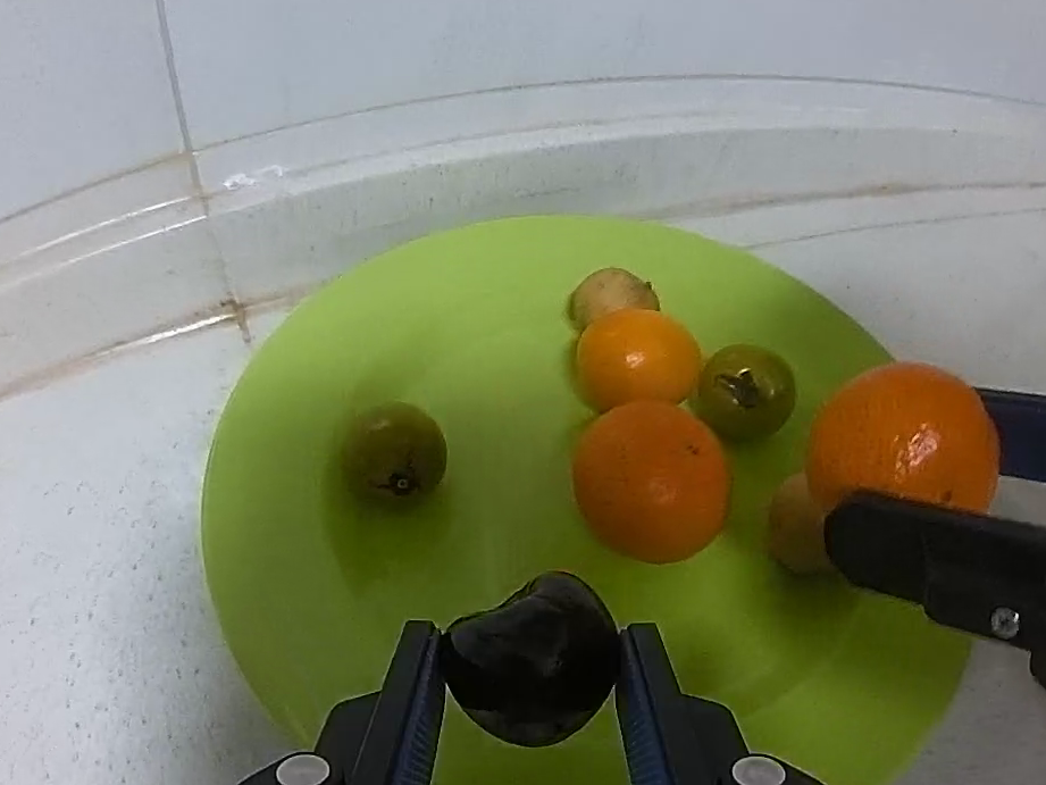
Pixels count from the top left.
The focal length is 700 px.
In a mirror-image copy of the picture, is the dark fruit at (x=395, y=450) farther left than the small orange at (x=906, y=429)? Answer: No
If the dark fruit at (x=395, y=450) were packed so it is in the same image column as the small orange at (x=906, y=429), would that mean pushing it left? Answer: No
